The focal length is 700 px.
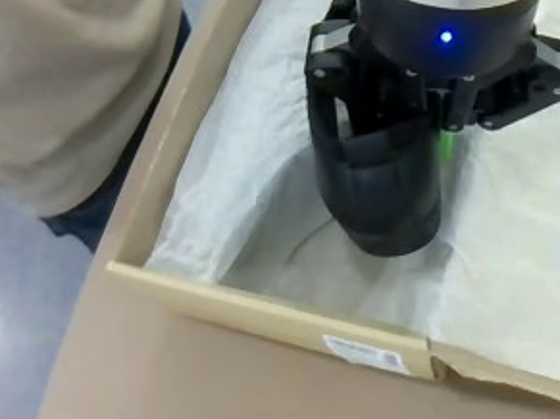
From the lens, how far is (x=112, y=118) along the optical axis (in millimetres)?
743

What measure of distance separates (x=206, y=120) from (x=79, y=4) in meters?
0.254

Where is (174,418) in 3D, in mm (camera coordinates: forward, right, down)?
(520, -84, 160)

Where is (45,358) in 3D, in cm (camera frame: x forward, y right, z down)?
(168.1, -59.9, 37.2)

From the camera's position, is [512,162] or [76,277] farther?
[76,277]

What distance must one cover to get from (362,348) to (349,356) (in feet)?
0.146

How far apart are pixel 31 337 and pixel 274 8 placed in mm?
1423

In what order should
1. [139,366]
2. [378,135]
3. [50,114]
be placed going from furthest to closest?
1. [50,114]
2. [139,366]
3. [378,135]

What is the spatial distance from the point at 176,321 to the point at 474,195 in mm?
268

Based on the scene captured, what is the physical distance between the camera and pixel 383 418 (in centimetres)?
47.8

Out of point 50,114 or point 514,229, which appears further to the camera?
point 50,114

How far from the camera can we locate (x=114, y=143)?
76.2 cm

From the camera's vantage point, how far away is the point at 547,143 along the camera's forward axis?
0.418 meters

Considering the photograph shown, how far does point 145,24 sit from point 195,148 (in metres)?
0.302

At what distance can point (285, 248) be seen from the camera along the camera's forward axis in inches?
21.39

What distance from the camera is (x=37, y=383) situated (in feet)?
5.455

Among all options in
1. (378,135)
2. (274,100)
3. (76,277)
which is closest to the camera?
(378,135)

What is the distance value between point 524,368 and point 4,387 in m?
1.609

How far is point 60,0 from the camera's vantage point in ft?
2.095

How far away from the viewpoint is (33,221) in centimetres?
183.8

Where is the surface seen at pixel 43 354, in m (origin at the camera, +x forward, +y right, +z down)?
(1.686, -0.605, 0.364)

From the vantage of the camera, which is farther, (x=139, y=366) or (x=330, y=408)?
(x=139, y=366)

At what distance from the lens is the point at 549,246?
1.318 feet
